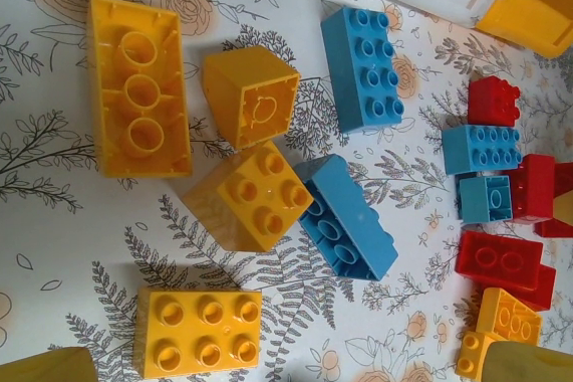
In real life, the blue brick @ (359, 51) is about 6.2 centimetres long.
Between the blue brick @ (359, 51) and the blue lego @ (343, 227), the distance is 9.6 centimetres.
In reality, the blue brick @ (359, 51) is 3.6 centimetres wide.
